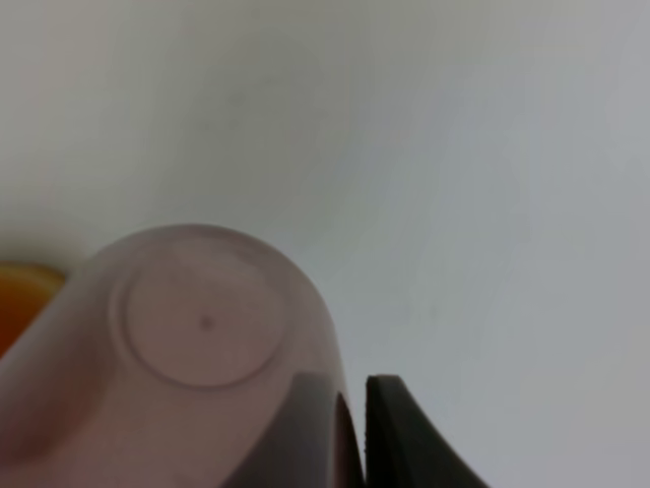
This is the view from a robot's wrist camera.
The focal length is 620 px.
pixel (x=235, y=102) distance from viewpoint:
0.179 m
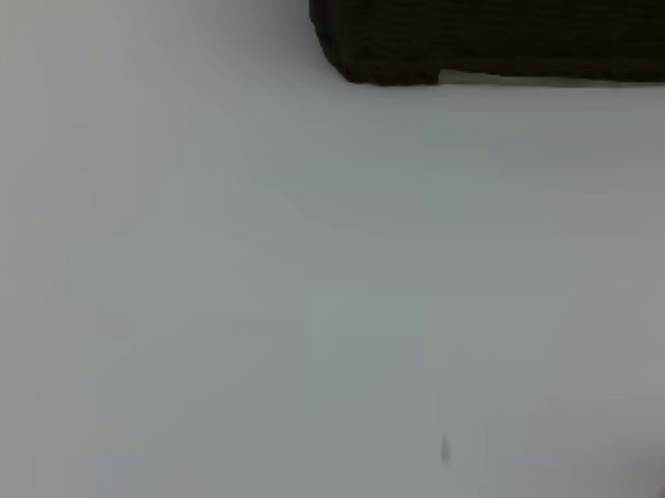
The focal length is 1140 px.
pixel (x=491, y=77) distance from viewpoint:
0.559 m
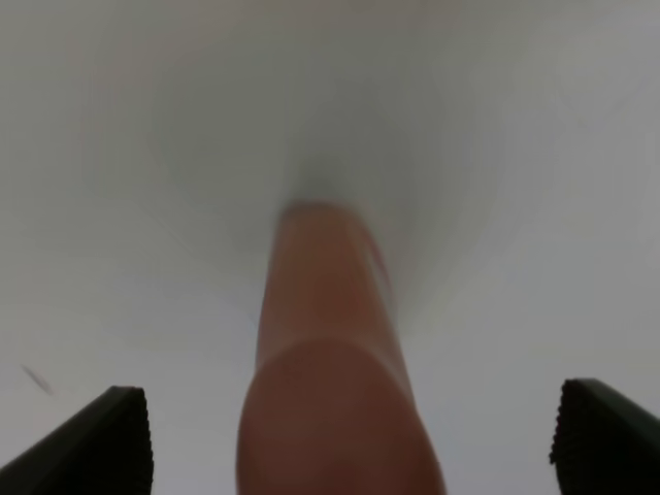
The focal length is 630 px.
pixel (x=365, y=66) distance from viewpoint:
0.156 m
